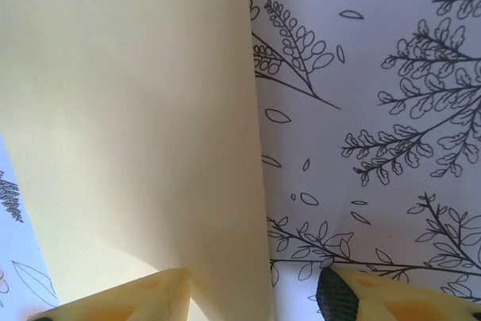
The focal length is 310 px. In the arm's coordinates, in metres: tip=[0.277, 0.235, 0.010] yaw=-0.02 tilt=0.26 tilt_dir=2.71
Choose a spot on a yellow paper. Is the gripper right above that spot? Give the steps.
Yellow paper: pixel (129, 114)
Spot straight below the gripper: (260, 278)
Error right in the image ≈ -0.036 m
Error up in the image ≈ 0.049 m
Image right, in the arm's axes = (cos(yaw), sin(yaw)) = (cos(-0.02), sin(-0.02)) = (1.000, -0.020)
Image up, in the arm's axes = (-sin(yaw), cos(yaw)) = (0.020, 1.000)
Move = error right · image right + error up · image up = -0.036 · (1.000, -0.020) + 0.049 · (0.020, 1.000) = (-0.035, 0.050) m
New position = tip + move = (0.277, 0.235) + (-0.035, 0.050) = (0.242, 0.285) m
Distance to move = √((-0.035)² + 0.050²) = 0.061 m
Lined up (within 0.02 m)? 0.061 ≥ 0.02, so no
